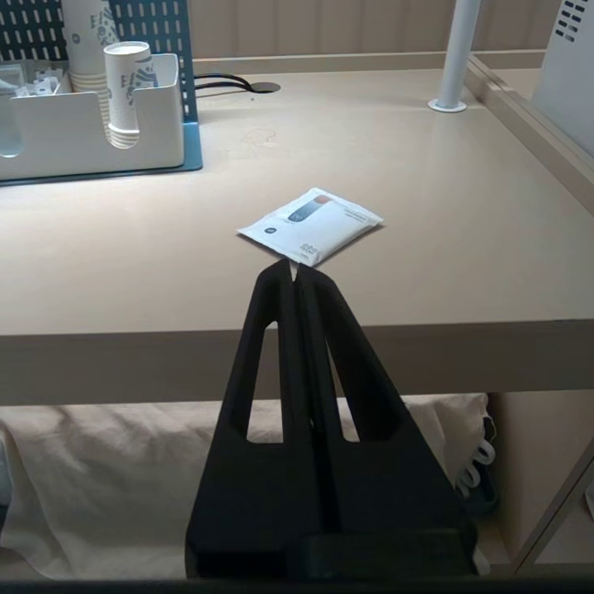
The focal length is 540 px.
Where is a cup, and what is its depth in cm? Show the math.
Location: (127, 56)
Edges: (128, 41), (136, 131)
Apparent size = sqrt((136 - 128)^2 + (131 - 41)^2) = 90 px
Real size ≈ 10.0 cm
Distance from the camera = focal length * real size / apparent size = 540 * 10.0 / 90 = 60.0 cm
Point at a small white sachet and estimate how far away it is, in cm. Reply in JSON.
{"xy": [322, 221], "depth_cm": 56.7}
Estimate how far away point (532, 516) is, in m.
0.728
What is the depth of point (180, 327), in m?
0.457
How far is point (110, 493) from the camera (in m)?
0.797
